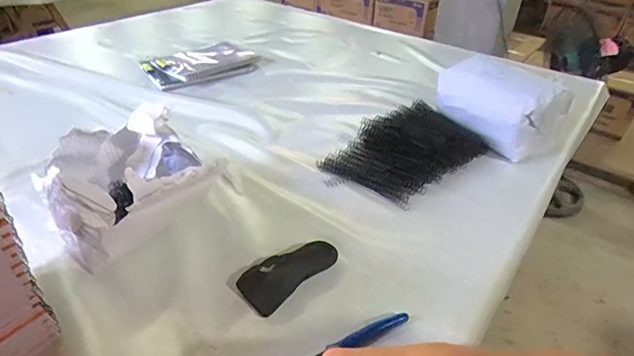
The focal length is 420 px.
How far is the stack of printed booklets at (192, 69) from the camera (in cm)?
97.8
